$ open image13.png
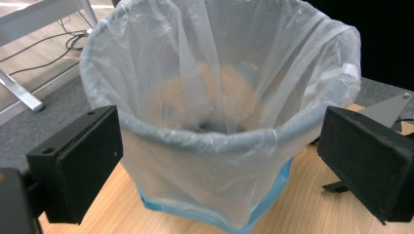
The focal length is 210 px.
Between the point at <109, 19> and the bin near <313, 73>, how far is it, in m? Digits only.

0.209

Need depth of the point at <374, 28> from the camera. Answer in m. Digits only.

1.023

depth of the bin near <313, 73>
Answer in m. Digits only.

0.204

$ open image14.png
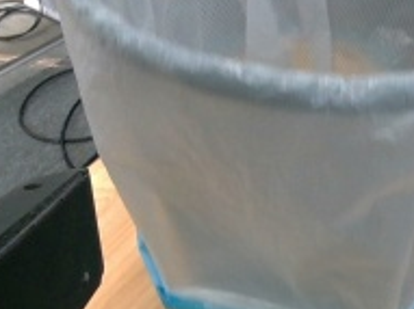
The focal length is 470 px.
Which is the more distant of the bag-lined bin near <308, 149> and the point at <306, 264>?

point at <306, 264>

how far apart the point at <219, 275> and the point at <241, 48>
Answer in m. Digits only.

0.183

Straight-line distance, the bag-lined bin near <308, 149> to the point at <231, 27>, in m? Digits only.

0.215

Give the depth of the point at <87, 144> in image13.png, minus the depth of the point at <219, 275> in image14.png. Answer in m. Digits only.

-0.149

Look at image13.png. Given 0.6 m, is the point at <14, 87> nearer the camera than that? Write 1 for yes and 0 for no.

0

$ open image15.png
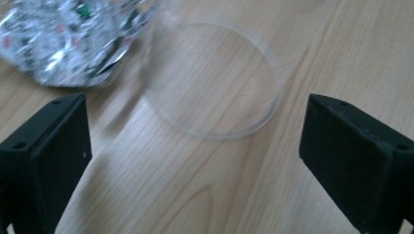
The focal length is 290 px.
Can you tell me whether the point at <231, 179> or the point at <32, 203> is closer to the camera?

point at <32, 203>

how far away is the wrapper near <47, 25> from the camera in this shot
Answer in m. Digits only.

0.127

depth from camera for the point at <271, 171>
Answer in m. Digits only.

0.126

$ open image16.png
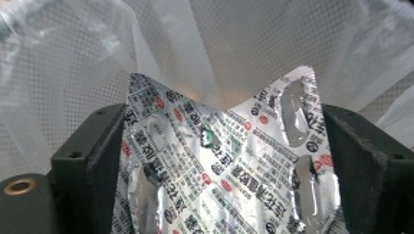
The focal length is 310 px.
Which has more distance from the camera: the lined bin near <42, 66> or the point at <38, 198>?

lined bin near <42, 66>

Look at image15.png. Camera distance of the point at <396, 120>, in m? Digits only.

0.151

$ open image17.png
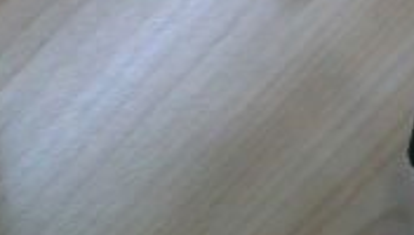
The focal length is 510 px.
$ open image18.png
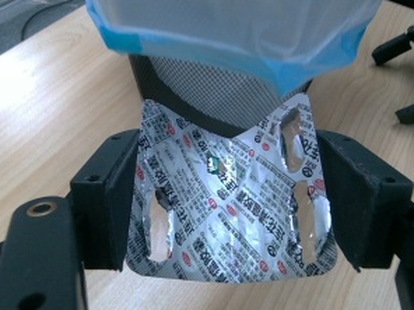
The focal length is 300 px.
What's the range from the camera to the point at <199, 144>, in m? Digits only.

0.111

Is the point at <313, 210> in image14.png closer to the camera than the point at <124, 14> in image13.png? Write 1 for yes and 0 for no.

1

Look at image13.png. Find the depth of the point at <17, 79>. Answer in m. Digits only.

1.519

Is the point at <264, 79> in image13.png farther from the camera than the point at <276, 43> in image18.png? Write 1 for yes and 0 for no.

1

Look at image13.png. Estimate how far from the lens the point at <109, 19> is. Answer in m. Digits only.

0.212

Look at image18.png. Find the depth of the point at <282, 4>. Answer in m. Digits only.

0.142

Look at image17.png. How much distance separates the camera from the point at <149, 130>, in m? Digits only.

0.115

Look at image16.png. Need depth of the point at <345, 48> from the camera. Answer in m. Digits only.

0.174

